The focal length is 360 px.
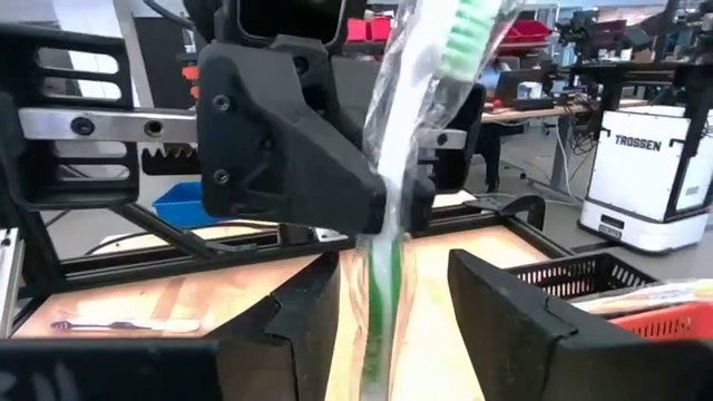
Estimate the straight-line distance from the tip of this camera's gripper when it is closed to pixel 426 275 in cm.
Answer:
42.4

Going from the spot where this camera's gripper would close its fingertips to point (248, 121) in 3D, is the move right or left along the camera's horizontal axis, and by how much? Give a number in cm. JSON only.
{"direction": "left", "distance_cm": 4.6}

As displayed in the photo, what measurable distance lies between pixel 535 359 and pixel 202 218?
2.138 metres

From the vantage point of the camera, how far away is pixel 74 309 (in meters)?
0.481

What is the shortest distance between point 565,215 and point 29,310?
9.400ft

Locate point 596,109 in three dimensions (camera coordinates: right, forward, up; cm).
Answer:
(150.0, 224.1, 57.9)

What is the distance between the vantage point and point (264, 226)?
0.671 metres

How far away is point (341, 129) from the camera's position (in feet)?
0.407

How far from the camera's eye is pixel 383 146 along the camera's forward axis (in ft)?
0.312

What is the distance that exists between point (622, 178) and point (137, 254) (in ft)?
8.146

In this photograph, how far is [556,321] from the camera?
2.45 inches

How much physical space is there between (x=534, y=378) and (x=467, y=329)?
0.028 m

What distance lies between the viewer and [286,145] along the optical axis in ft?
0.346

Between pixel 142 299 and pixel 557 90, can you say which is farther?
pixel 557 90

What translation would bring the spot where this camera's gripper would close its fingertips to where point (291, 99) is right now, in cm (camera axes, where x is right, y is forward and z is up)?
(-3.2, 0.6, 5.1)

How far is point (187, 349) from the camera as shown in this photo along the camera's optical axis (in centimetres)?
3.4

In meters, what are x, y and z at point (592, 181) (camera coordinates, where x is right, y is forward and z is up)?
(1.513, 2.307, 0.134)

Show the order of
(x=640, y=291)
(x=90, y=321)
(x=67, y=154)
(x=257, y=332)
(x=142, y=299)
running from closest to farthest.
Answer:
(x=257, y=332) < (x=67, y=154) < (x=640, y=291) < (x=90, y=321) < (x=142, y=299)

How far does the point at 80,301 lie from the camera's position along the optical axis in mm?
496

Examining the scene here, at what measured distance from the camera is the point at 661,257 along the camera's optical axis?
2.023 metres

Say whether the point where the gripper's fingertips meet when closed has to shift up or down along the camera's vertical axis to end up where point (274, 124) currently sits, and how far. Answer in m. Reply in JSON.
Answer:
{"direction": "up", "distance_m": 0.042}

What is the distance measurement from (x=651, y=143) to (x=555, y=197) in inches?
38.05

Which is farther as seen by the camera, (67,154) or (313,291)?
(67,154)

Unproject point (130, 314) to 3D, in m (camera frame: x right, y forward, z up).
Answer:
(-0.295, 0.463, -0.147)

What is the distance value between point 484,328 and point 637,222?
2.541 m

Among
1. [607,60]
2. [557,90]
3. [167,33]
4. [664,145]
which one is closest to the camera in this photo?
[664,145]

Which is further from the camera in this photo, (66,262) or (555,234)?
(555,234)
